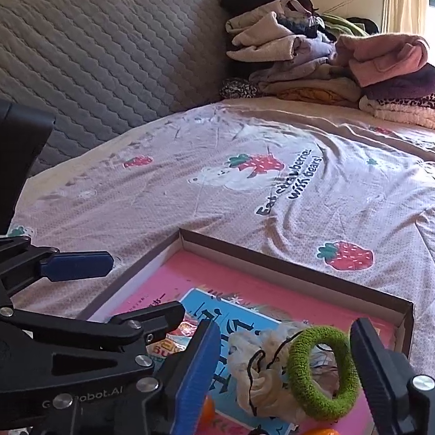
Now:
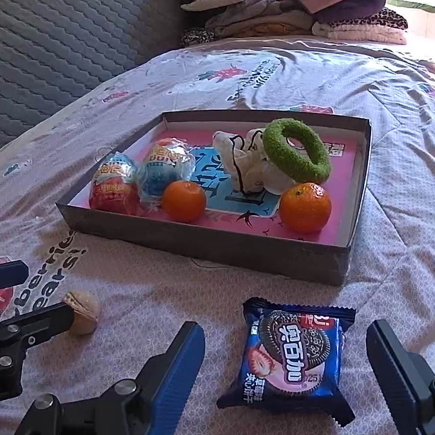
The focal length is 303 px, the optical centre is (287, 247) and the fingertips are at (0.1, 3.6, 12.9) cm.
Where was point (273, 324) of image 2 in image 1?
out of view
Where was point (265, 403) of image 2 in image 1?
out of view
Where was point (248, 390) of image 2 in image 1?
out of view
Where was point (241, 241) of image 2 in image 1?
out of view
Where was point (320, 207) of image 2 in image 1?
out of view
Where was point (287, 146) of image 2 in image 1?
[314, 384]
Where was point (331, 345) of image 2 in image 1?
out of view
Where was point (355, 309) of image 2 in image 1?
out of view
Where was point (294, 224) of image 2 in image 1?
out of view
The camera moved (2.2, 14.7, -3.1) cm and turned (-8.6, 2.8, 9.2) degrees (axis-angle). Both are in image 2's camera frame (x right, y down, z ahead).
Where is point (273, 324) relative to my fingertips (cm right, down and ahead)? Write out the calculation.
Same point in image 1: out of view, so can't triangulate
Estimated depth ≈ 16.2 cm
Right of the camera = (x - centre x) · depth / focal length = (273 - 287) · 16.2 / 303 = -0.7 cm
Down from the camera = (y - centre y) · depth / focal length = (324 - 247) · 16.2 / 303 = 4.1 cm
Offset = (right, down, depth) - fingertips = (-0.7, 4.1, 16.2) - (0.1, 3.6, 12.9) = (-0.8, 0.5, 3.3) cm
Between the fingers? no
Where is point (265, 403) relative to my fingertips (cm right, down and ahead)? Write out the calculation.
Same point in image 1: out of view, so can't triangulate
Estimated depth ≈ 13.3 cm
Right of the camera ≈ -1.1 cm
Down from the camera ≈ 7.6 cm
Offset = (right, down, depth) - fingertips = (-1.1, 7.6, 13.3) - (0.1, 3.6, 12.9) = (-1.2, 4.0, 0.4) cm
Between the fingers? no
